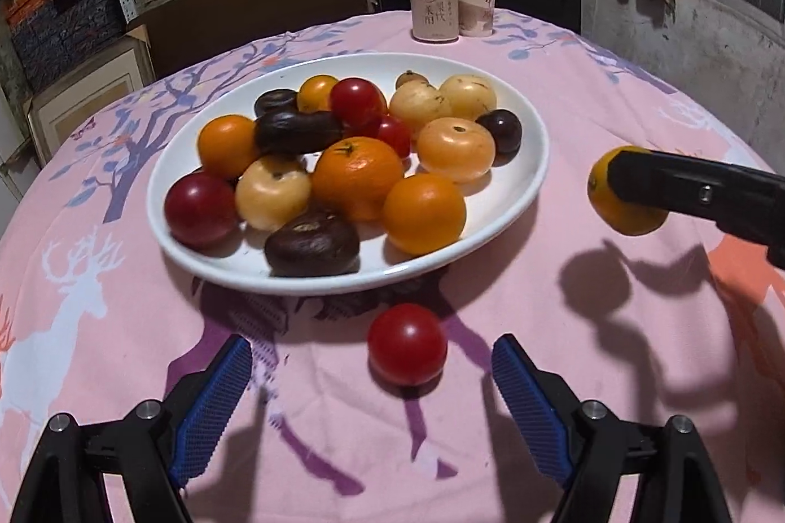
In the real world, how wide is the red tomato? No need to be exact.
3 centimetres
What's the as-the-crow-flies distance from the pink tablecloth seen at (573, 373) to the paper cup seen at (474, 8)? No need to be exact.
48 centimetres
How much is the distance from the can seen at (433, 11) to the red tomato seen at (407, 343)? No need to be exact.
43 centimetres
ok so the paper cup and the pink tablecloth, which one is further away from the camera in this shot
the paper cup
